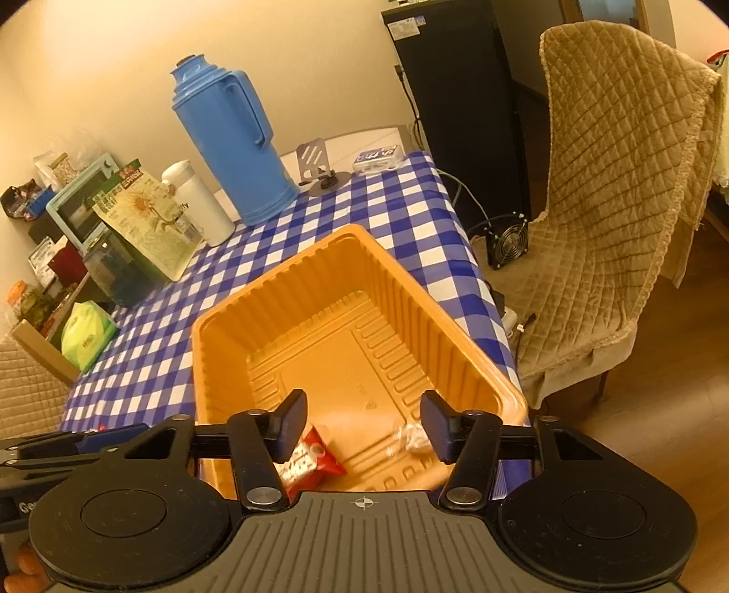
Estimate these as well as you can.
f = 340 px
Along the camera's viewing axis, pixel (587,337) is 57.8 centimetres out.
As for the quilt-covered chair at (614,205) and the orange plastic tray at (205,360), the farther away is the quilt-covered chair.
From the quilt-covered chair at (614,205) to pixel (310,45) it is 106.7 centimetres.
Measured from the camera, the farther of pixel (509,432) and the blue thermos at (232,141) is the blue thermos at (232,141).
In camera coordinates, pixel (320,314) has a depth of 38.2 centimetres.
